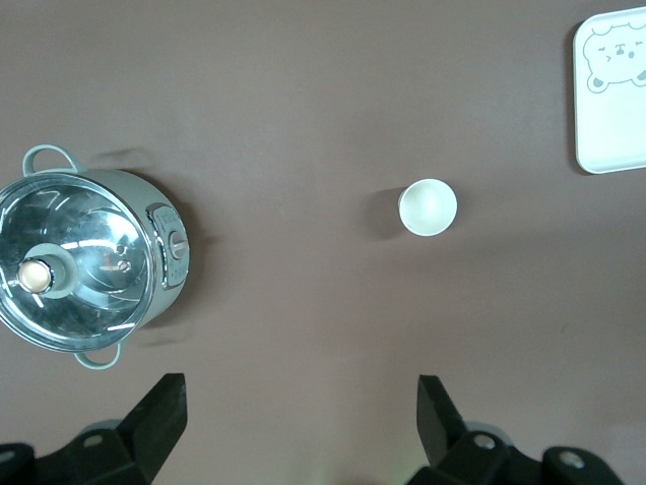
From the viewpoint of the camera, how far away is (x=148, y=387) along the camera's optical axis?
685mm

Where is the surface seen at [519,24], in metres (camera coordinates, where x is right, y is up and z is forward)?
(0.284, 0.315, 0.566)

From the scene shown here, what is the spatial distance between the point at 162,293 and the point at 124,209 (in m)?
0.123

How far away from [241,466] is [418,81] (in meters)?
0.716

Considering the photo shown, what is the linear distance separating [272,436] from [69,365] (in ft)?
1.237

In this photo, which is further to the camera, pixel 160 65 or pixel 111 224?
pixel 160 65

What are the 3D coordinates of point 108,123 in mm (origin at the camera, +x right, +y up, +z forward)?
(-334, 185, 613)

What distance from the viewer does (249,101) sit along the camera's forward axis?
0.599m

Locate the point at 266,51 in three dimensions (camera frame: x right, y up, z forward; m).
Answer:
(-0.084, 0.284, 0.586)

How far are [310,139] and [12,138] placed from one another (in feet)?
1.546

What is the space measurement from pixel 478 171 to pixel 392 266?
0.198 metres

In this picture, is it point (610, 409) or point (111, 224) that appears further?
point (610, 409)

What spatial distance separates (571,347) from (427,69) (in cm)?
50.5

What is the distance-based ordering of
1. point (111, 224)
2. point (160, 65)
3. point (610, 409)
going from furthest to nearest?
1. point (610, 409)
2. point (160, 65)
3. point (111, 224)

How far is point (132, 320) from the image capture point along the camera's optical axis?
0.527 metres

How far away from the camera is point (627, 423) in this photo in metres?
0.661

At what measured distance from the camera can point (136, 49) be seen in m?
0.593

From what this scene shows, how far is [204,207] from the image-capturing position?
62.9cm

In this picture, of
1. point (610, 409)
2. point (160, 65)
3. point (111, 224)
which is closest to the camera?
point (111, 224)

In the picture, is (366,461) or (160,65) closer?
(160,65)

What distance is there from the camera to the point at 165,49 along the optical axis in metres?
0.591

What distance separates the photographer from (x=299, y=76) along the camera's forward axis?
591mm

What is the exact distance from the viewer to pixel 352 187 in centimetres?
61.4
